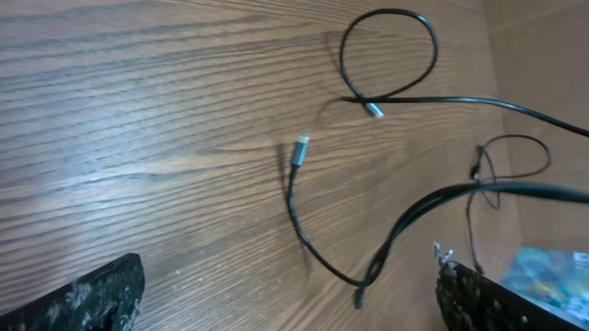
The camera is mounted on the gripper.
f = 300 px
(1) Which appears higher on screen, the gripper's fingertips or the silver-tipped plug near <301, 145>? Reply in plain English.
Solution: The silver-tipped plug near <301, 145> is higher in the 2D image.
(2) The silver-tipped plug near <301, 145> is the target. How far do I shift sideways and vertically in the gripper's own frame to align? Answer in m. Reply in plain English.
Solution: Shift 0.006 m to the right and 0.044 m down.
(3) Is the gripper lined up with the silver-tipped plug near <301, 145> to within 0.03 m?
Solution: No.
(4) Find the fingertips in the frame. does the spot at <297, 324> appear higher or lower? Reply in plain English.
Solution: The spot at <297, 324> is lower in the frame.
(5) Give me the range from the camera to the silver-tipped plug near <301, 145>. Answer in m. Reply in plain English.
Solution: The depth is 0.306 m.
